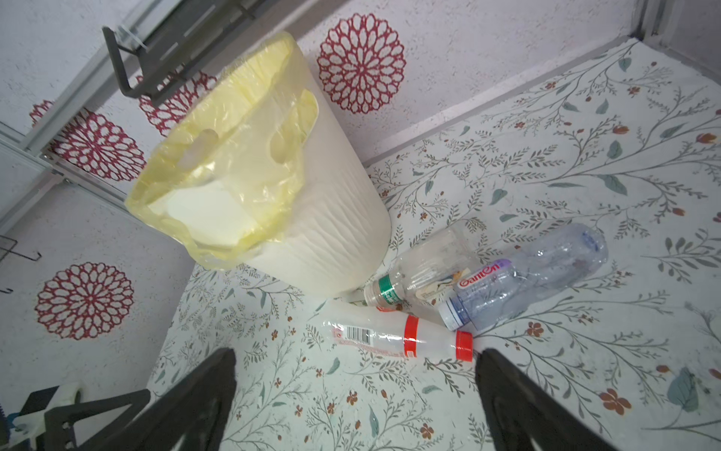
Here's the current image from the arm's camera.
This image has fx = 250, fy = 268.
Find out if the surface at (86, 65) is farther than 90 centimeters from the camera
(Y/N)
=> N.
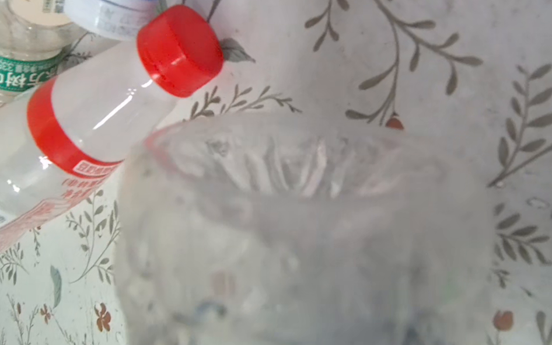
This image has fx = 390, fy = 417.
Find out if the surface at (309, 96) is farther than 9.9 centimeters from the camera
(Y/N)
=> Y.
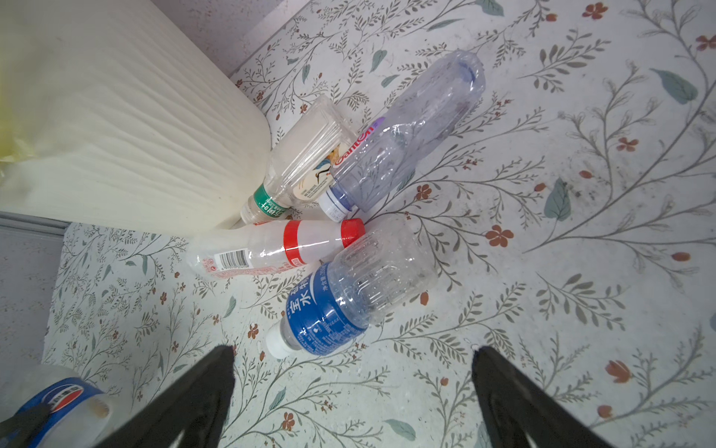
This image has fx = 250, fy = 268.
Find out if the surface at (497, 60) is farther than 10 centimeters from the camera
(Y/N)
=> Y.
